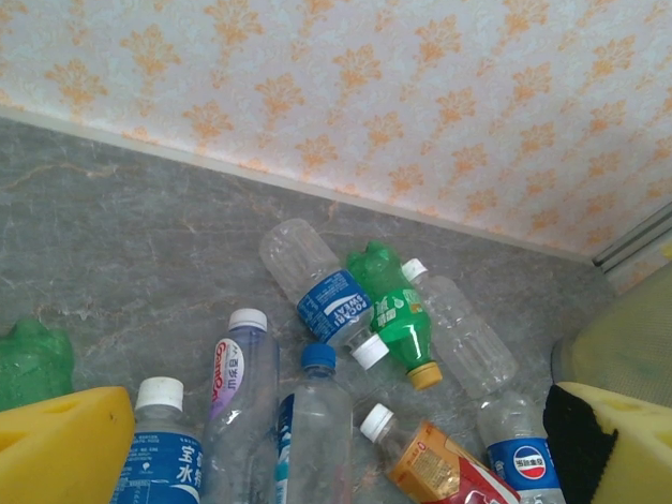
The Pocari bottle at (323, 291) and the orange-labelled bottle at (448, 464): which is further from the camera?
The Pocari bottle
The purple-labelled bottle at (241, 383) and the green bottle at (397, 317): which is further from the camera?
The green bottle
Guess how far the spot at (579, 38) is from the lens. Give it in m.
0.486 m
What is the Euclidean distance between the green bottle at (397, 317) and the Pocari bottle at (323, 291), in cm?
8.1 cm
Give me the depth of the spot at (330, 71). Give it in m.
0.480 m
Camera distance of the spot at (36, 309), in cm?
32.7 cm
